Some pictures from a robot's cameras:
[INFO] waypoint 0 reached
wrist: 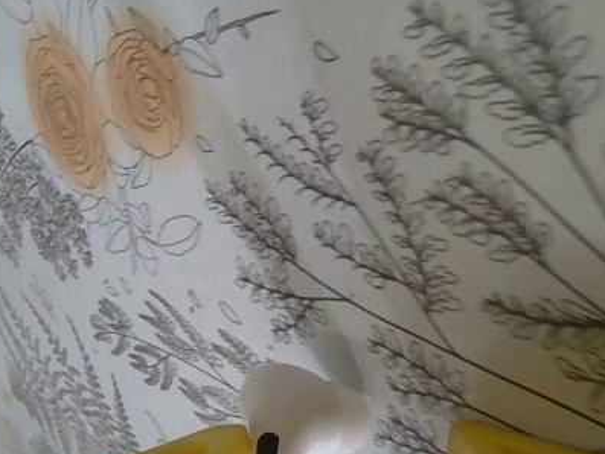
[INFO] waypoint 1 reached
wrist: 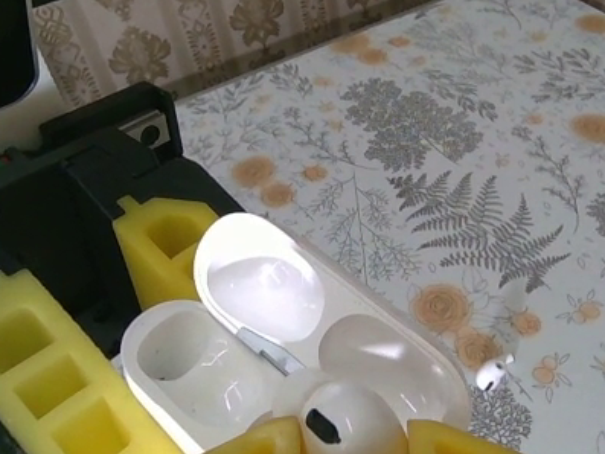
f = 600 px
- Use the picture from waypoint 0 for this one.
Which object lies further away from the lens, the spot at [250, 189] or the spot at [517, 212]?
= spot at [250, 189]
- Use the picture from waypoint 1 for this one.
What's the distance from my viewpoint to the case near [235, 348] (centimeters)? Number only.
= 11.5
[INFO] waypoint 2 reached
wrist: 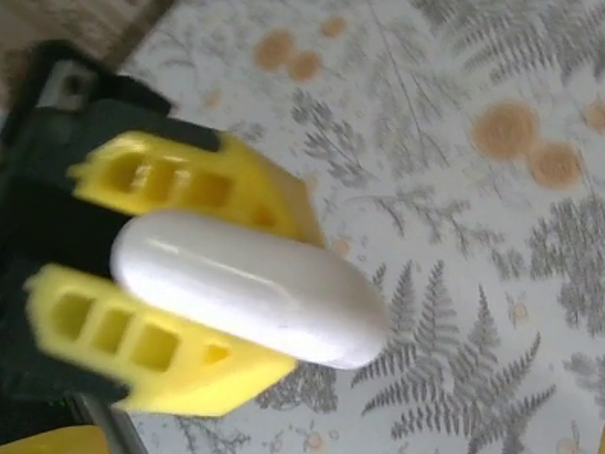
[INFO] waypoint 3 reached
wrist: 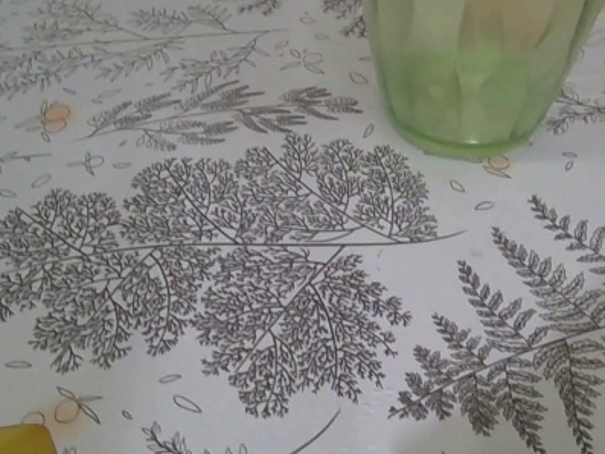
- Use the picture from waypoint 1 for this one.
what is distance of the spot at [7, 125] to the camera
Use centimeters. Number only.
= 14.4
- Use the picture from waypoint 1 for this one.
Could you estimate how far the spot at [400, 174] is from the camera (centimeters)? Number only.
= 50.7
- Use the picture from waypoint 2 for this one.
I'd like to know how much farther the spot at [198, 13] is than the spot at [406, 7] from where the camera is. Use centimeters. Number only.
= 12.4
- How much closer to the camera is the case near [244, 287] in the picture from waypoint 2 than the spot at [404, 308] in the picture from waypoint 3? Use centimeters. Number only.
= 5.5
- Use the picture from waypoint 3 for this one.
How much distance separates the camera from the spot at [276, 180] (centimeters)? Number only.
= 21.3
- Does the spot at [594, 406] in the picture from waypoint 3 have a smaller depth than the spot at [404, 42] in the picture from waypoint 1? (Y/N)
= Y
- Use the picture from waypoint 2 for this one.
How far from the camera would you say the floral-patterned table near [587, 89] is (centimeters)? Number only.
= 34.7
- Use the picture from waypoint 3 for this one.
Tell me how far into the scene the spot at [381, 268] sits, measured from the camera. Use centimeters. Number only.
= 18.5
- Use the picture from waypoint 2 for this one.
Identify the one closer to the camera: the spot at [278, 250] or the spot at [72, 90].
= spot at [278, 250]
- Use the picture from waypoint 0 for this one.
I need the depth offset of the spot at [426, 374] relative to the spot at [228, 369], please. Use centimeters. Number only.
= -4.7
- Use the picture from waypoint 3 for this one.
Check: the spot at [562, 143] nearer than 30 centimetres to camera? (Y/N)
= Y
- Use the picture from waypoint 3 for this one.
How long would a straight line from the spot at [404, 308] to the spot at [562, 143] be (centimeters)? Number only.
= 9.1
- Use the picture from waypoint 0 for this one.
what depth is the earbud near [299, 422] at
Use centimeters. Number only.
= 9.5
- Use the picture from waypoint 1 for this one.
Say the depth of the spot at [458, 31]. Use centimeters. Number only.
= 64.9
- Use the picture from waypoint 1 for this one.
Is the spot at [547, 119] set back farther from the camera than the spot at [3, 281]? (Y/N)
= Y
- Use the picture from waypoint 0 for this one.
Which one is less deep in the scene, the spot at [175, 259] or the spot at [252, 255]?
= spot at [252, 255]
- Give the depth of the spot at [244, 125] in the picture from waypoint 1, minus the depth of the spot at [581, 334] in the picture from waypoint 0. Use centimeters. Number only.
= 51.6
